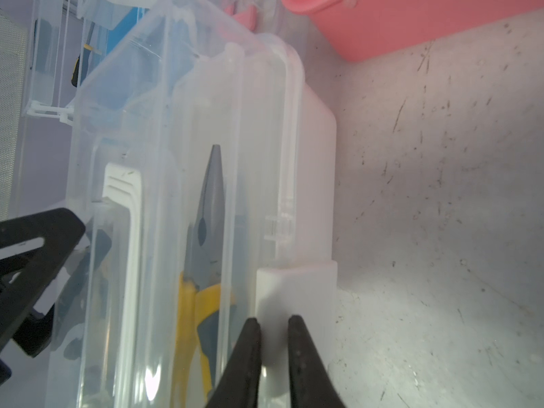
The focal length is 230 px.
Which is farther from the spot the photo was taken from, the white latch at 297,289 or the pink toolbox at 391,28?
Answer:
pink toolbox
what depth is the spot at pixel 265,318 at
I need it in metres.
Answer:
0.088
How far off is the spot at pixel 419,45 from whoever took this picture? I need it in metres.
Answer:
0.147
